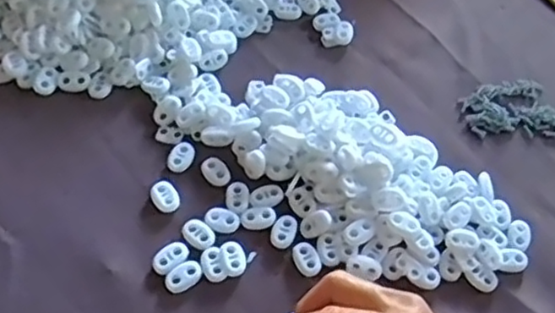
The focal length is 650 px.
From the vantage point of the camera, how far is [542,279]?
0.415 m

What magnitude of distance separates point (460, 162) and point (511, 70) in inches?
4.35

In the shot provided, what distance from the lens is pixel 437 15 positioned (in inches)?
21.34

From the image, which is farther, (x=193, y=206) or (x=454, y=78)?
(x=454, y=78)

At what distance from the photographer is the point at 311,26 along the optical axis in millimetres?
533

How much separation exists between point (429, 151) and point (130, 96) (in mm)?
222

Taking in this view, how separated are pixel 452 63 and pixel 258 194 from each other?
0.663 ft

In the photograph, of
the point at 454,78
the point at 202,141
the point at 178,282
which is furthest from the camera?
the point at 454,78

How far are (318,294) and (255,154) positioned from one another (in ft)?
0.376

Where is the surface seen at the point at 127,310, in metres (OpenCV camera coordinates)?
(-0.087, 0.091, 0.405)

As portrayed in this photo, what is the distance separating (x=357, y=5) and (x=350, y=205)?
20.0cm

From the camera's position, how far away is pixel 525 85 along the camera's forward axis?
504mm

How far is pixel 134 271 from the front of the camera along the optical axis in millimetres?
418

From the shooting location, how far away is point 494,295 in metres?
0.409

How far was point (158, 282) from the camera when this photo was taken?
16.28 inches

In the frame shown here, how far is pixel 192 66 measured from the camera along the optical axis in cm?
49.5

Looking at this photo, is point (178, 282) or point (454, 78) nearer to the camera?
point (178, 282)

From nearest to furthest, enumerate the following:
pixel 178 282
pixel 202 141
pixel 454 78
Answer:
1. pixel 178 282
2. pixel 202 141
3. pixel 454 78

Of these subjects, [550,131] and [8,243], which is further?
[550,131]

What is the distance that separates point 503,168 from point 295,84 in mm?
165

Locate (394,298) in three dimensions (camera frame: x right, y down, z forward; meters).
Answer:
(0.064, 0.076, 0.351)

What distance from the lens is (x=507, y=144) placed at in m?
0.477

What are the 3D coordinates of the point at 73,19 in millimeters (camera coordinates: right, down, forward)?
(-150, -102, 502)
